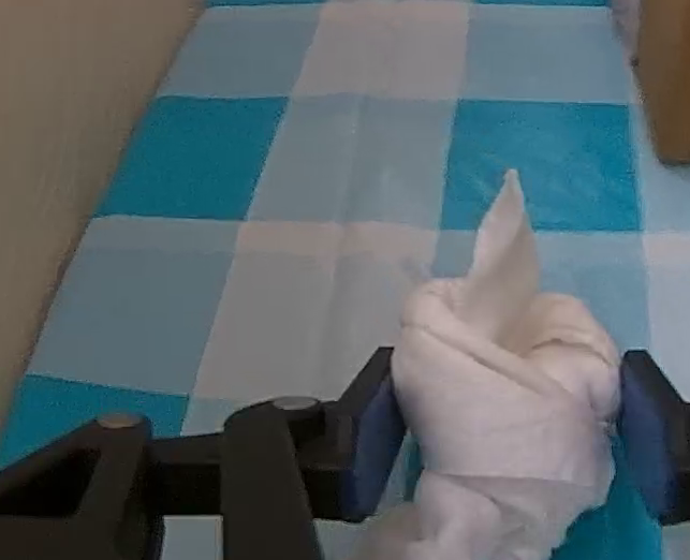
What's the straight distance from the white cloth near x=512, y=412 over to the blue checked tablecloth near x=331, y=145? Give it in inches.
5.4 inches
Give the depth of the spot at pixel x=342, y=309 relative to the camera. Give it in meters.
0.204 meters
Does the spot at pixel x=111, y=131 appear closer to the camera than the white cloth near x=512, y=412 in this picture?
no
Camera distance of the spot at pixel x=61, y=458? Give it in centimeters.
9.3 centimeters
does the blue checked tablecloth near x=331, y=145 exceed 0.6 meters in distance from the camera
no
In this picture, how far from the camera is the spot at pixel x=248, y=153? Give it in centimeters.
24.7 centimeters
